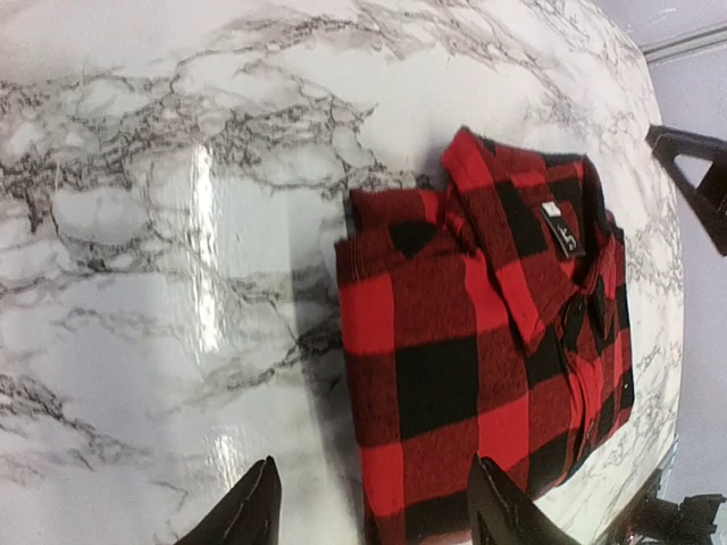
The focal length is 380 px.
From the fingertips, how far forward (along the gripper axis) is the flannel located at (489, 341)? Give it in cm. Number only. 6.8
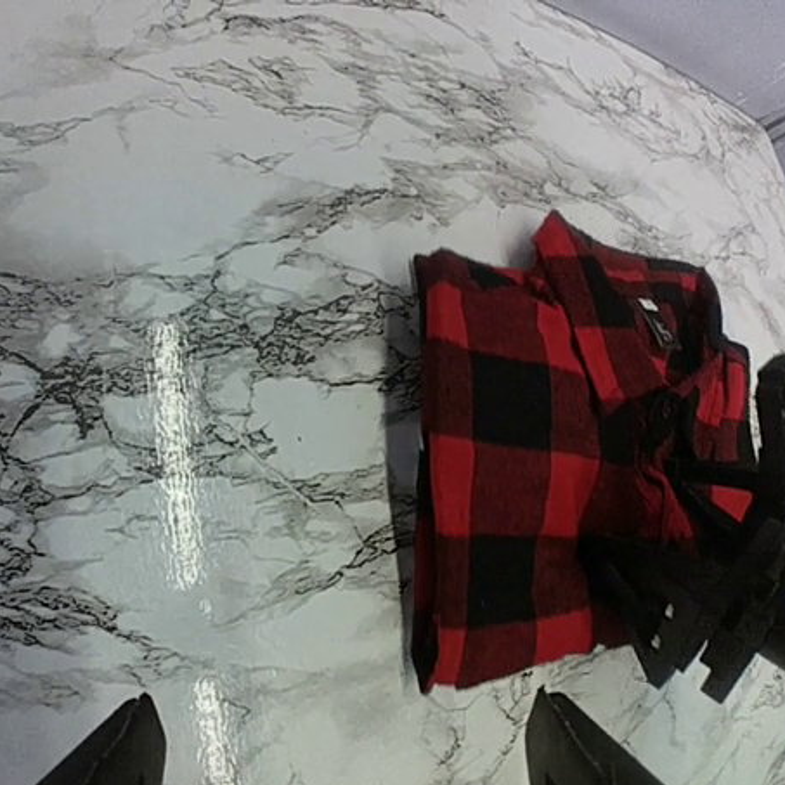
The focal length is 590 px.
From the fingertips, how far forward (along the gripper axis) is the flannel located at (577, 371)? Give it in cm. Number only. 18.0
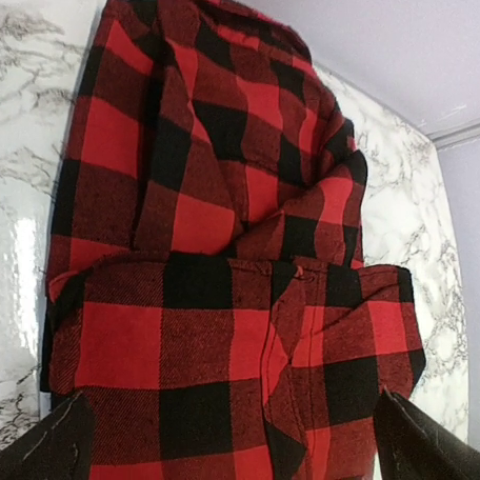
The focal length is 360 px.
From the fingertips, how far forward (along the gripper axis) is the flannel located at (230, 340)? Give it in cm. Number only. 7.4
